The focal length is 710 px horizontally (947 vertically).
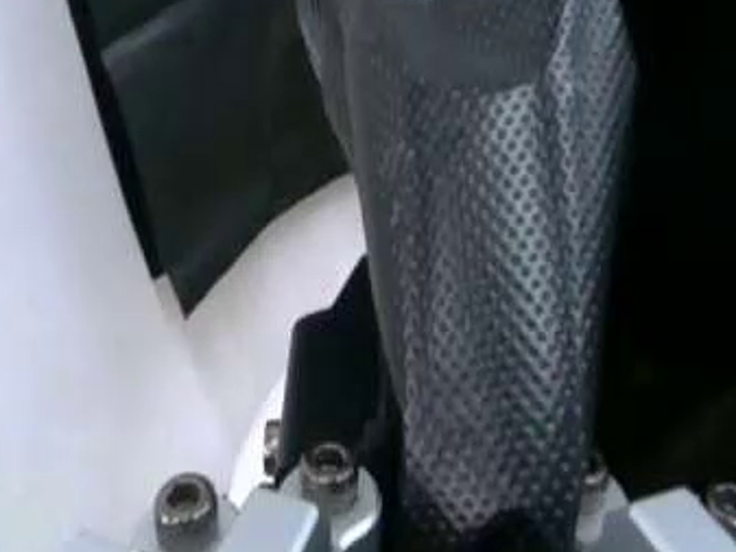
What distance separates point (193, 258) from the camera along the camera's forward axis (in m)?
0.378

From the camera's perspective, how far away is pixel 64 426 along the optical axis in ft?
1.365

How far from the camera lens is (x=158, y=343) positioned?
433 mm

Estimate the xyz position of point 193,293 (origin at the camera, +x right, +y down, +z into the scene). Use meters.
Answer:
(-0.094, 0.007, 0.381)

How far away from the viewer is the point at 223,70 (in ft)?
1.194

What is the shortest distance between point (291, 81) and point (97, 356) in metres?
0.166

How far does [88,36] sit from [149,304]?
0.134 m

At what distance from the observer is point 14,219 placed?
0.363 metres

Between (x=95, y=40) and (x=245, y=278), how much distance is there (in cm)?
16.0

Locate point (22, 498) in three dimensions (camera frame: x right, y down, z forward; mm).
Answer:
(-206, 100, 416)

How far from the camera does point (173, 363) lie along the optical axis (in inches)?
17.45

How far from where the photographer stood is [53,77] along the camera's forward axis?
0.351 meters

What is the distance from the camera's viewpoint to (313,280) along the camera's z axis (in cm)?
48.2

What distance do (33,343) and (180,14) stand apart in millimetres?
164

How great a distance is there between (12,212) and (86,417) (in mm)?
108

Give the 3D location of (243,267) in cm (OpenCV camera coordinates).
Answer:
(-7.9, -0.4, 44.9)

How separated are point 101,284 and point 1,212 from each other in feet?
0.203

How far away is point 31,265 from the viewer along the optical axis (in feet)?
1.231
